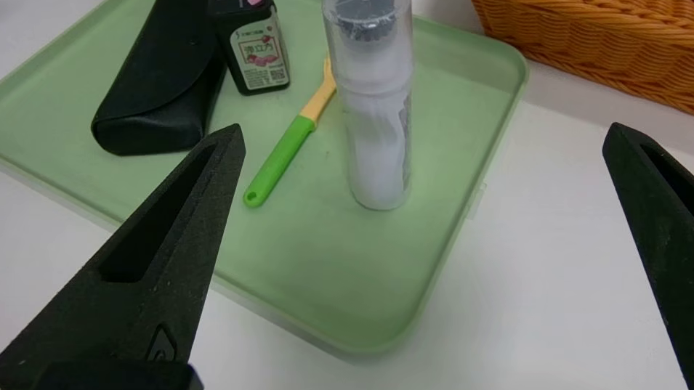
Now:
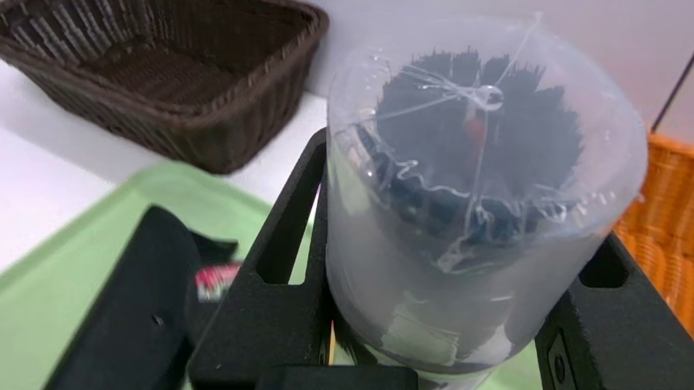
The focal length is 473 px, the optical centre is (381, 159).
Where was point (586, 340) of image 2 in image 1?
on the gripper
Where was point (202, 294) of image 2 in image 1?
out of view
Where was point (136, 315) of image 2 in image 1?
[173, 39]
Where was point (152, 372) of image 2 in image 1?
[190, 72]
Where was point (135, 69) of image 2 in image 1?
out of view
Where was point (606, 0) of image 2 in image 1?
out of view
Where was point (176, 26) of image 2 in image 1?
out of view
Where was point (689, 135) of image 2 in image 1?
out of view
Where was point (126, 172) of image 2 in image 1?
out of view
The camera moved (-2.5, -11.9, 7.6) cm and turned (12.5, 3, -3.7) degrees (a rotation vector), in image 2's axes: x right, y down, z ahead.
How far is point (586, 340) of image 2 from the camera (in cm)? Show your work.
Same point in image 1: it moves with the camera, so can't triangulate
Depth by eye ≈ 6.5 cm
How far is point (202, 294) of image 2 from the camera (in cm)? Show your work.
Same point in image 1: out of view, so can't triangulate
Depth by eye ≈ 25.3 cm
